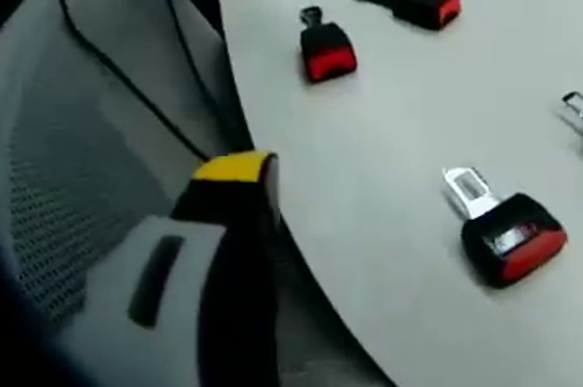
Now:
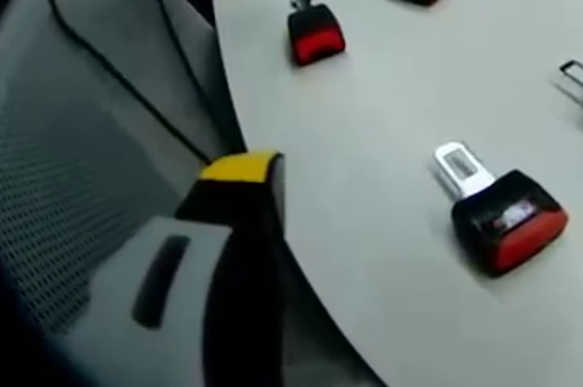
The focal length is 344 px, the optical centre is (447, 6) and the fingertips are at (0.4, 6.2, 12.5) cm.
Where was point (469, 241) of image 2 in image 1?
[477, 257]
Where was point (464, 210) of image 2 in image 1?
[473, 229]
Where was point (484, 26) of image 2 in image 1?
[490, 53]
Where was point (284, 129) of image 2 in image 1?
[296, 144]
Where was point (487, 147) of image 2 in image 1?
[492, 170]
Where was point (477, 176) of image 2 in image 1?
[485, 198]
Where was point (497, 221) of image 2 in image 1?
[503, 238]
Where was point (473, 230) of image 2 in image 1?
[481, 246]
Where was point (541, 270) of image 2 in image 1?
[543, 284]
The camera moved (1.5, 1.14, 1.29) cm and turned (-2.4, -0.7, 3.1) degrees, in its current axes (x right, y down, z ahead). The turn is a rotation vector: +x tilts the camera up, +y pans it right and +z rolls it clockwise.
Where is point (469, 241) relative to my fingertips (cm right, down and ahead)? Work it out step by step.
Same point in image 1: (477, 257)
Lens distortion: too large to triangulate
Depth by eye ~ 14.6 cm
Right of the camera ~ 1.2 cm
Down from the camera ~ 12.1 cm
From the fingertips = (right, down, depth) - fingertips = (1.2, 12.1, 14.6) - (0.4, 6.2, 12.5) = (0.8, 5.9, 2.1) cm
Would the fingertips close on that exact spot? no
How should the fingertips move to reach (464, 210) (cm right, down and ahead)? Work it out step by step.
Same point in image 1: (473, 229)
Lens distortion: too large to triangulate
Depth by eye ~ 15.4 cm
Right of the camera ~ 0.9 cm
Down from the camera ~ 10.5 cm
From the fingertips = (right, down, depth) - fingertips = (0.9, 10.5, 15.4) - (0.4, 6.2, 12.5) = (0.5, 4.3, 2.9) cm
Would the fingertips close on that exact spot? no
